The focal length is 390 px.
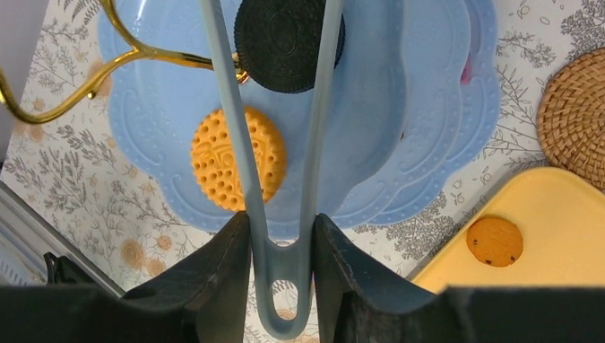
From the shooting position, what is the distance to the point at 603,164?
0.992 feet

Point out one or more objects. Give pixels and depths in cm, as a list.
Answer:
- black biscuit (288, 31): 14.9 cm
- orange biscuit (214, 157): 17.5 cm

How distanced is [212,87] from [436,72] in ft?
0.44

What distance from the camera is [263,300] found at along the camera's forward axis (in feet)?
0.43

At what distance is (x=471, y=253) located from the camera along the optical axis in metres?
0.34

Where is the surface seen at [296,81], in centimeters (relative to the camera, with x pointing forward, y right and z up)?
(15.4, -0.3, 3.6)

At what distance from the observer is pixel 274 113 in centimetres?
16.7

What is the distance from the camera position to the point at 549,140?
312mm

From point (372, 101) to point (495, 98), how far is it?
20.3cm

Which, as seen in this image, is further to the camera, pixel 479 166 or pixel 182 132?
pixel 479 166

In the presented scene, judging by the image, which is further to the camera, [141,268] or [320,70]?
[141,268]

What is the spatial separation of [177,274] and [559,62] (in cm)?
33.4

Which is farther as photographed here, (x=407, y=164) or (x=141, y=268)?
(x=141, y=268)

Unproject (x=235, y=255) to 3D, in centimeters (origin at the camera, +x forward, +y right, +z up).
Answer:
(10.0, -1.8, -2.2)

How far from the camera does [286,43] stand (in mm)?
151

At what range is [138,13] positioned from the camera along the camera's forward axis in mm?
184

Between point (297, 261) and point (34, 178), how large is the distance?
54.1 centimetres

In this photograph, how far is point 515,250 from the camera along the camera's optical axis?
12.95 inches
